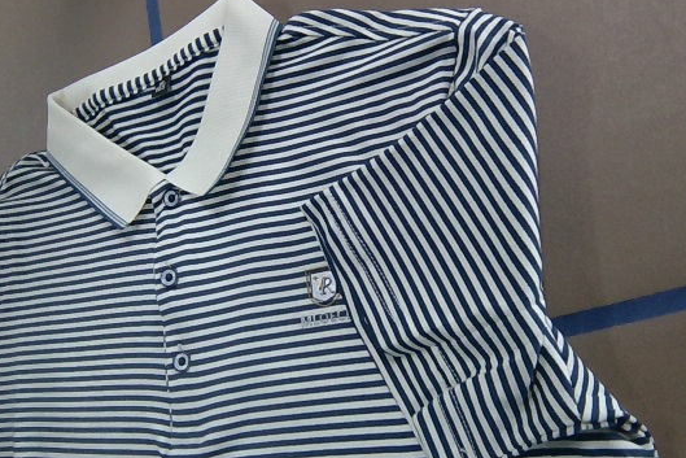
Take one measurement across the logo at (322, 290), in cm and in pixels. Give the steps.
Actual span ≈ 2.1 cm
Endpoints: (315, 270), (328, 306)
Span in pixels = sqrt((328 - 315)^2 + (306 - 270)^2) = 38 px
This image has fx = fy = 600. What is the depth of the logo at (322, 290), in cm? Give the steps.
Distance from the camera = focal length * actual span / span in pixels = 600 * 2.1 / 38 = 33.2 cm
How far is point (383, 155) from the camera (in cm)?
31.6
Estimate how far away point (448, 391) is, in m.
0.282
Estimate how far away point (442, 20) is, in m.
0.316
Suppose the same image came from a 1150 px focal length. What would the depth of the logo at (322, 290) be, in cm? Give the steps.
Distance from the camera = focal length * actual span / span in pixels = 1150 * 2.1 / 38 = 63.6 cm
